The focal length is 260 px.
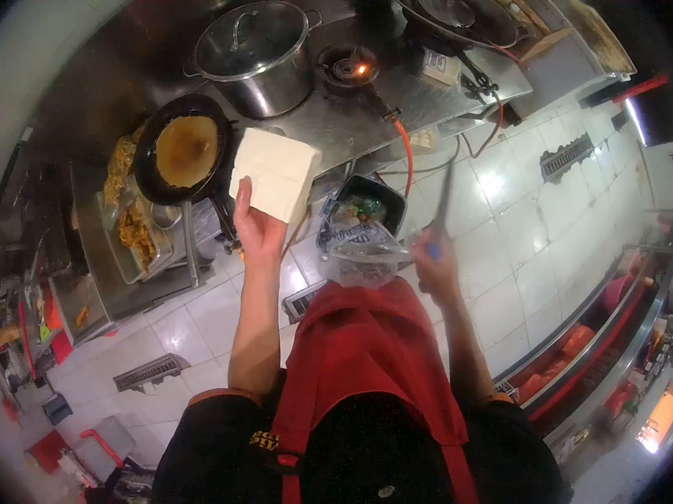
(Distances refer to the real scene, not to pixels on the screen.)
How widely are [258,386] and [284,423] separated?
145 millimetres

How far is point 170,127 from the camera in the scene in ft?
1.928

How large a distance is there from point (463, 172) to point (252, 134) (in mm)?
1449

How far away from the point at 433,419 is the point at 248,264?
0.331m

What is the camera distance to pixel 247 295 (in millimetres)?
384

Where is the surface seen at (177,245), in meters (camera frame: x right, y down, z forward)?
(-0.545, -0.023, 0.773)

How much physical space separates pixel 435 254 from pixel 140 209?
923 millimetres

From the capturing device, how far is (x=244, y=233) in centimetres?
37.3

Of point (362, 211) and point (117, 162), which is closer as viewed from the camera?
point (117, 162)

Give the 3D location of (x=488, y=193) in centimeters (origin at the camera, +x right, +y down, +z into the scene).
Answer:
(96.3, -36.9, 141.4)

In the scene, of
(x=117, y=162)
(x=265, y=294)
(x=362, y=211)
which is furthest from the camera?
(x=362, y=211)

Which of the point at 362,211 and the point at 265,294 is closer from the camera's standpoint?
the point at 265,294

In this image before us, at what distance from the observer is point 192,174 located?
0.601 metres

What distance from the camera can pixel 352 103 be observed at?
0.732m

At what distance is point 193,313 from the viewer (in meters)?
1.415

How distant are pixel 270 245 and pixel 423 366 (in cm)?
28.8

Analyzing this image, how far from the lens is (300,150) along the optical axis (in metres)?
0.330

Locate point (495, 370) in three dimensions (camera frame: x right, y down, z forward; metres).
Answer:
(1.140, 0.835, 1.446)

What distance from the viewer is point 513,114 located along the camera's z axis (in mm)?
1265

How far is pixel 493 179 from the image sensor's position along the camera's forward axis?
1413 mm

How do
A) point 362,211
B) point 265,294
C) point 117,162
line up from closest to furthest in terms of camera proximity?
point 265,294, point 117,162, point 362,211

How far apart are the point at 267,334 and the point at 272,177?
23.6 cm
